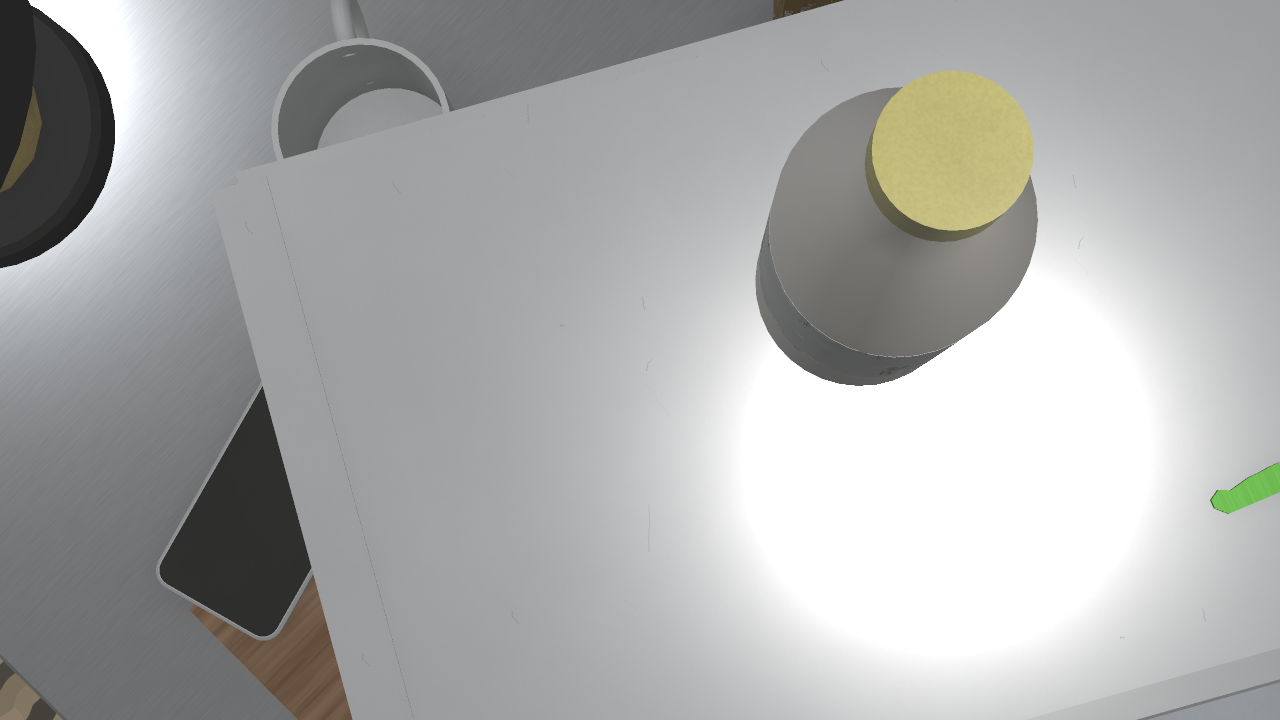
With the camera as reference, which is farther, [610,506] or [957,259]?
[610,506]

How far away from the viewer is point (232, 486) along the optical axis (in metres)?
1.115

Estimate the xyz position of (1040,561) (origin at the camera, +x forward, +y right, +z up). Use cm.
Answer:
(64.3, 11.4, -5.7)

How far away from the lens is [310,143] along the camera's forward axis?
1.111 meters

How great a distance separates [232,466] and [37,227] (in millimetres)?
150

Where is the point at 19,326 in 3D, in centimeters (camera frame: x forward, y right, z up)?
(113.2, -31.1, 1.7)

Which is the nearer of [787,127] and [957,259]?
[957,259]

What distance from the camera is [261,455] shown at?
1116 mm

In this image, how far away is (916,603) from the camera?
2.109 feet

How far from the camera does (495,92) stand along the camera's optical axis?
1.135 meters

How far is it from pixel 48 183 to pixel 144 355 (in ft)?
0.319

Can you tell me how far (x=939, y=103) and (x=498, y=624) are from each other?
27.4 cm

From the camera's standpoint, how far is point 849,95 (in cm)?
65.4

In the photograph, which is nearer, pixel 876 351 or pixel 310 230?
pixel 876 351

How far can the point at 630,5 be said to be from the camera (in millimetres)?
1136

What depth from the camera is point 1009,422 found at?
0.646 m

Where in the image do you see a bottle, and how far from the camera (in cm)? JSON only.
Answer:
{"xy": [898, 227], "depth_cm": 43.5}

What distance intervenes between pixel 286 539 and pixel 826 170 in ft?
2.211
